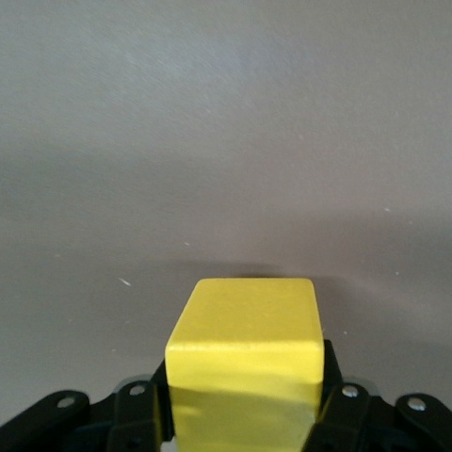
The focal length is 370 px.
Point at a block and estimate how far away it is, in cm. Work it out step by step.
Position in the image: (245, 348)
Endpoints: (166, 364), (323, 364)
Apparent span = 323 - 166 = 157 px
Actual span ≈ 4.9 cm
Depth = focal length * actual span / apparent span = 370 * 4.9 / 157 = 11.5 cm
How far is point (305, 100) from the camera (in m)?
0.167
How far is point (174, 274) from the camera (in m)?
0.192
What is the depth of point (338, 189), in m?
0.174
